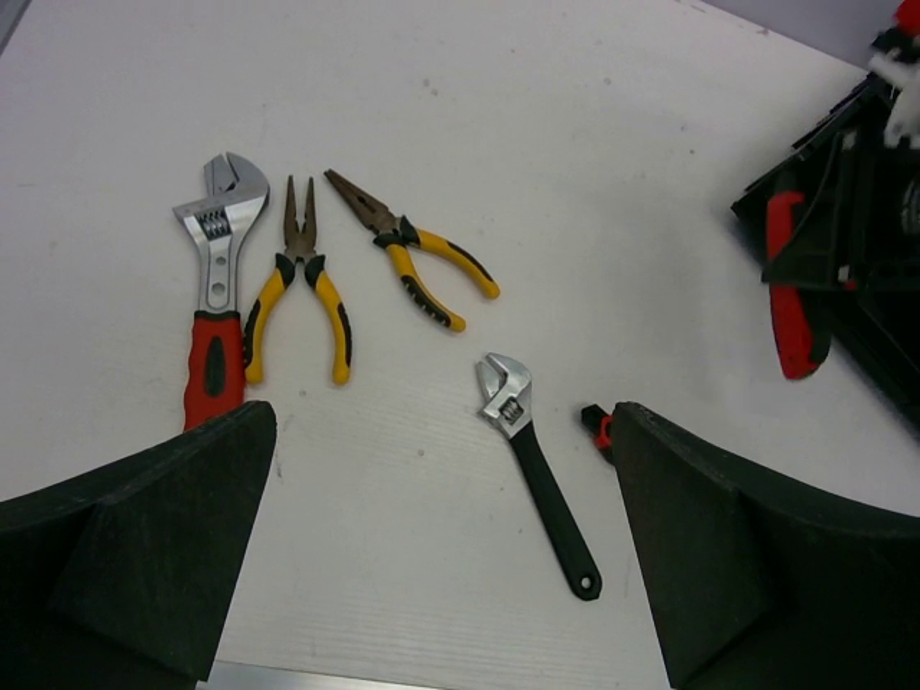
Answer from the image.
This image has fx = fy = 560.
Seen from the camera, does reaching the red-handled wrench @ x=219, y=222 from its left put the hand between the silver wrench @ x=506, y=380 and the red-handled wrench @ x=219, y=222? no
If the image were rotated 90 degrees counterclockwise, would the red-handled wrench @ x=219, y=222 be below or above the silver wrench @ x=506, y=380? below
